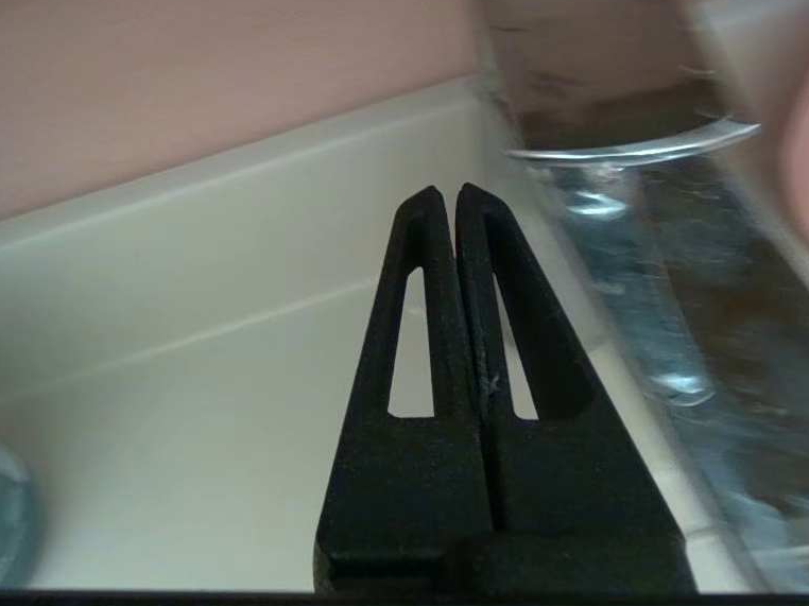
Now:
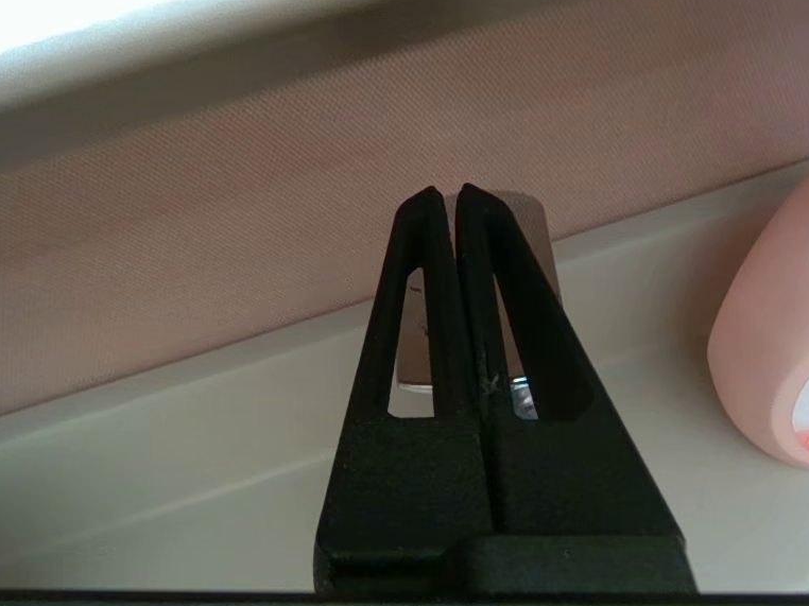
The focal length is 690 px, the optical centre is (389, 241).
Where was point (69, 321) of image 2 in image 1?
[72, 96]
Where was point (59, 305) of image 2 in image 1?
[60, 73]
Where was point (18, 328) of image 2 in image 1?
[14, 102]
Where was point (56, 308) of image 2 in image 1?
[56, 77]
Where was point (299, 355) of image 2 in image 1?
[333, 152]
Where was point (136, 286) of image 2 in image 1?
[147, 53]
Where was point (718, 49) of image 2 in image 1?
out of view
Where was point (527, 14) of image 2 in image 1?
out of view
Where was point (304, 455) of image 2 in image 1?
[336, 281]
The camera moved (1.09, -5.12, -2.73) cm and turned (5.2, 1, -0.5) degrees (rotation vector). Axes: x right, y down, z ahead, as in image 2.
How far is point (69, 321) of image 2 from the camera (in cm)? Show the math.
In image 1: (72, 96)
Lens distortion: small
Without the rotation = (72, 96) rotated by (-5.2, -1, 0.5) degrees = (63, 157)
Disparity in y = 157 - 321 = -164 px
Pixels from centre = 157 - 241 = -84 px
Depth = (focal length * move down - pixels from centre * move ahead) / disparity = (690 * (-5.12) - (-84) * (-2.73)) / (-164) = (-3532.8 - 229.32) / (-164) = -3762.12 / (-164) = 22.9 cm
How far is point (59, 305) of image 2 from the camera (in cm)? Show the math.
In image 1: (60, 73)
Lens distortion: small
Without the rotation = (60, 73) rotated by (-5.2, -1, 0.5) degrees = (52, 134)
Disparity in y = 134 - 305 = -171 px
Pixels from centre = 134 - 241 = -107 px
Depth = (focal length * move down - pixels from centre * move ahead) / disparity = (690 * (-5.12) - (-107) * (-2.73)) / (-171) = (-3532.8 - 292.11) / (-171) = -3824.91 / (-171) = 22.4 cm
